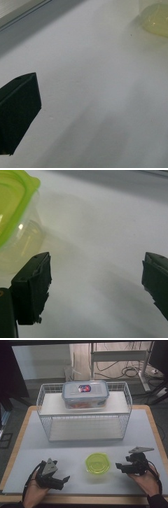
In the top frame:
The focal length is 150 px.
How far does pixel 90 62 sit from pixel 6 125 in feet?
0.380

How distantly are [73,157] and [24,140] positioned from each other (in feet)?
0.148

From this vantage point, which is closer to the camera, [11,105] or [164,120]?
[11,105]

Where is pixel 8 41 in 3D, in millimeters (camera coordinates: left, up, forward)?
(96, 54, 201)

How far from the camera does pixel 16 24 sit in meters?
0.216

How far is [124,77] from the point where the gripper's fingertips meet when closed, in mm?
50

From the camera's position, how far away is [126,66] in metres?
0.161

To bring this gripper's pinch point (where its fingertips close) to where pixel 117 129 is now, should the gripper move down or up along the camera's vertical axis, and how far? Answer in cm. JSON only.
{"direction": "down", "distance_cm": 3.7}

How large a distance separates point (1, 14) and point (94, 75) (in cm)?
15.0

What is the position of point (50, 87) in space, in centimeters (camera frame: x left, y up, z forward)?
(3.4, -0.4, 15.9)

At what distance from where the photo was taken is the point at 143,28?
0.613 feet

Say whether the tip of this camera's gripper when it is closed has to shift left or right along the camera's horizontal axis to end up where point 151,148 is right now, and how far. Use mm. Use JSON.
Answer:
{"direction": "right", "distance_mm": 35}

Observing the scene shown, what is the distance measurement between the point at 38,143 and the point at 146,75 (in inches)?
4.70

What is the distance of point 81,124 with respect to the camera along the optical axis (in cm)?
13.5

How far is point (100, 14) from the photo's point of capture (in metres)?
0.209

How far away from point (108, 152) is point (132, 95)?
56 millimetres

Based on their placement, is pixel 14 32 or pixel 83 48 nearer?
pixel 83 48

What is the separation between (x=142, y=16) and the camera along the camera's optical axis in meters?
0.199

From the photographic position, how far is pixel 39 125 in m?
0.140

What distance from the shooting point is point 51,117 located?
14.2 centimetres

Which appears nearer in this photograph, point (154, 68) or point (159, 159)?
point (159, 159)

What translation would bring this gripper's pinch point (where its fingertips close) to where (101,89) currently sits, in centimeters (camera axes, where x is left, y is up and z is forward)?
(0.2, -0.3, 4.1)

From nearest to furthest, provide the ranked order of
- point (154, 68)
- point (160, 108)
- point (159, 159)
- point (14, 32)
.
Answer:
point (159, 159), point (160, 108), point (154, 68), point (14, 32)

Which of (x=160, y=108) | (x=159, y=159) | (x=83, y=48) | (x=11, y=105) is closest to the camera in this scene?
(x=11, y=105)

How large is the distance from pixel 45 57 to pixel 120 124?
111 mm

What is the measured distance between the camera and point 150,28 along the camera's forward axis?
0.185 m

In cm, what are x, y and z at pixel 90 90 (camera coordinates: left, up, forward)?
(-0.6, -0.7, 15.1)
